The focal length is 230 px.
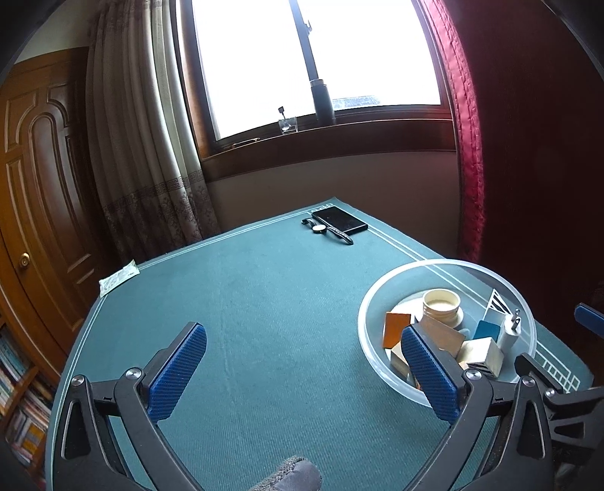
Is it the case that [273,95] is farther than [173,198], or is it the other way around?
[173,198]

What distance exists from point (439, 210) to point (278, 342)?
2.462 ft

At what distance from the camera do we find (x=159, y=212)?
0.92m

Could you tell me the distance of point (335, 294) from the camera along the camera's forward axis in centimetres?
34.1

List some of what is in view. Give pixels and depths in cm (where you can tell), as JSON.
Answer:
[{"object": "black phone", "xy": [339, 218], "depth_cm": 55.4}, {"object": "white packet", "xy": [119, 277], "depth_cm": 51.7}, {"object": "bookshelf", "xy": [19, 396]}]

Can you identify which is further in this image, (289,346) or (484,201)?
(484,201)

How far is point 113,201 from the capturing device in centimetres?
82.9

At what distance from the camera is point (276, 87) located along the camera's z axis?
76.0cm

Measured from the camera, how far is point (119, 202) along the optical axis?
84.2cm

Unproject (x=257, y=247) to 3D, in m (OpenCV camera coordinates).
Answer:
(-0.102, -0.020, 0.528)

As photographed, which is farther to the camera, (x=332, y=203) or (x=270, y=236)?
(x=332, y=203)

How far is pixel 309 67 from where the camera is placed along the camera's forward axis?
0.67m

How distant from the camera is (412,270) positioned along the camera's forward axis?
0.994ft

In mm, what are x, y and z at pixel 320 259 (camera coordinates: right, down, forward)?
(34, 7, 433)

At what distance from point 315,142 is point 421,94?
484mm

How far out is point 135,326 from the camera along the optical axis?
13.54 inches

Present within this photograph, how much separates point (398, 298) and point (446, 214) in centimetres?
62.4

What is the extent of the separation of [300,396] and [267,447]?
6.7cm
